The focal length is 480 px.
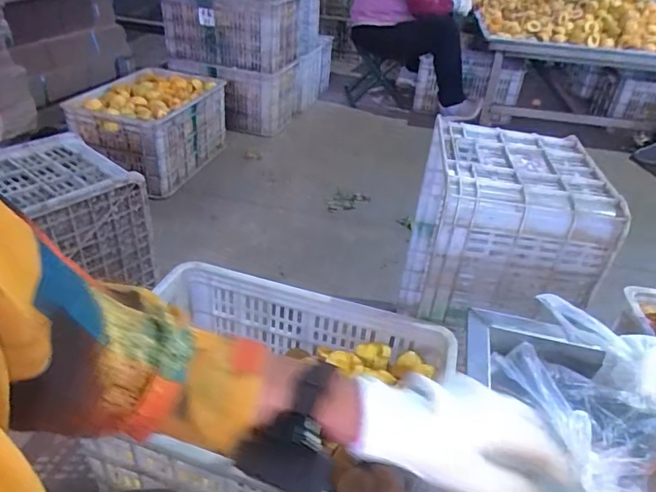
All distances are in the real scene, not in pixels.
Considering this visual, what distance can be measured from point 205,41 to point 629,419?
2086 millimetres

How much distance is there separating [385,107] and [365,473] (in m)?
2.247

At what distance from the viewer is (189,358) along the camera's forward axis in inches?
13.83

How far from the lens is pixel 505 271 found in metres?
0.766

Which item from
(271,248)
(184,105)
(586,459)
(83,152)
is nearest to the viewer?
(586,459)

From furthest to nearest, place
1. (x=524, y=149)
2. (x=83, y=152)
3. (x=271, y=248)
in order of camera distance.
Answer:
(x=271, y=248) > (x=83, y=152) > (x=524, y=149)

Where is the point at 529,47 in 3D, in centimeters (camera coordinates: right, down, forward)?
(81.0, -79.9, 192.5)

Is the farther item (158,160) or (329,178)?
(329,178)

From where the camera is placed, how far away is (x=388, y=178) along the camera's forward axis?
180.2cm

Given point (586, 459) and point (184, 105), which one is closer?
point (586, 459)

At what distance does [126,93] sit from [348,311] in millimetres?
1379

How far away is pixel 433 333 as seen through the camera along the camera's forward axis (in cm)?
80.3

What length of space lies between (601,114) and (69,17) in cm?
230.5

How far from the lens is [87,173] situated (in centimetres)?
106.0

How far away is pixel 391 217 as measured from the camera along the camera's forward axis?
1.546 metres

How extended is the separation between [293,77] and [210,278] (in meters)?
1.686

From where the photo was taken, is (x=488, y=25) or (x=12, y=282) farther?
(x=488, y=25)

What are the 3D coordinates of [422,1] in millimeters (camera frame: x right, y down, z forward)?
(443, -1147, 2236)

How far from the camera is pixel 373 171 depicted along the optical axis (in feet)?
6.071

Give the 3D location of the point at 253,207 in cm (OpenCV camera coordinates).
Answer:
(-25.0, -12.8, 159.6)

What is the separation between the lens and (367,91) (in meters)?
2.707

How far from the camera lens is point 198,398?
35.2 cm

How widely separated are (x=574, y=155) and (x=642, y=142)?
158.5cm
